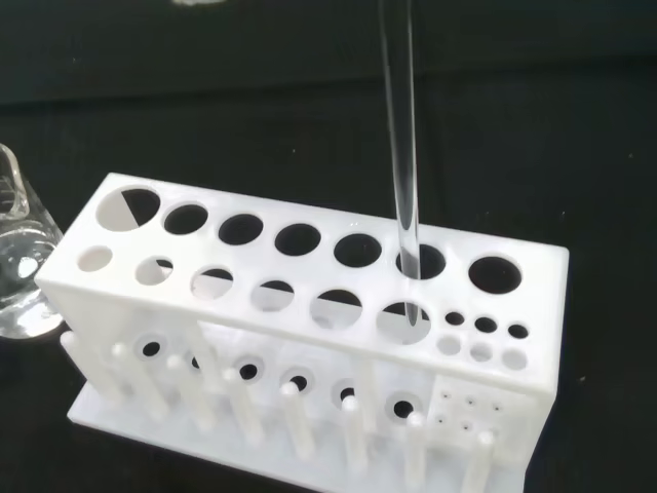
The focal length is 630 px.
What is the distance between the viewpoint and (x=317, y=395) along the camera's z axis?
0.33 meters

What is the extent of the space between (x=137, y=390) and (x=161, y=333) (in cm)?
5.9

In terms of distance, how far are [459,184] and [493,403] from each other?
0.542 feet

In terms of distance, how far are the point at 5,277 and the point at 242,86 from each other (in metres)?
0.24

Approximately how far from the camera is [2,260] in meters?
0.33

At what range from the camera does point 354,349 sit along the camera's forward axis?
0.806 feet

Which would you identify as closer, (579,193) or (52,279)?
(52,279)

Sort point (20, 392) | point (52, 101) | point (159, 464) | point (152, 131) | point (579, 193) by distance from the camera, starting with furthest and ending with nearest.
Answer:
point (52, 101)
point (152, 131)
point (579, 193)
point (20, 392)
point (159, 464)

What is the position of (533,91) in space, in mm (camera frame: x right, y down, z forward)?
(150, -116, 470)

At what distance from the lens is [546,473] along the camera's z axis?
0.30m

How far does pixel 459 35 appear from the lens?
52.3cm

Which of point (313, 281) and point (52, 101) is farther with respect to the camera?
point (52, 101)

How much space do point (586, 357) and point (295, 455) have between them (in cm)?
16.0

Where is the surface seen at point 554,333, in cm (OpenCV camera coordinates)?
(8.5, 3.3, 24.1)

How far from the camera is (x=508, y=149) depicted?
0.43 metres

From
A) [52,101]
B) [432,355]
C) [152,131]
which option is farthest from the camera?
[52,101]

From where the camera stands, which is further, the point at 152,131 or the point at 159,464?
the point at 152,131

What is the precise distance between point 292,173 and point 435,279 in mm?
200

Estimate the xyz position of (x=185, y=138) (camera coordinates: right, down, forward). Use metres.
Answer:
(-0.109, -0.082, 0.471)

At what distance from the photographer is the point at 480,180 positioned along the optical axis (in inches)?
16.47

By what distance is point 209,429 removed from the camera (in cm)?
31.5

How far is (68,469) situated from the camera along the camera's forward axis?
31.7 centimetres

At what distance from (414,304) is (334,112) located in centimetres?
25.2
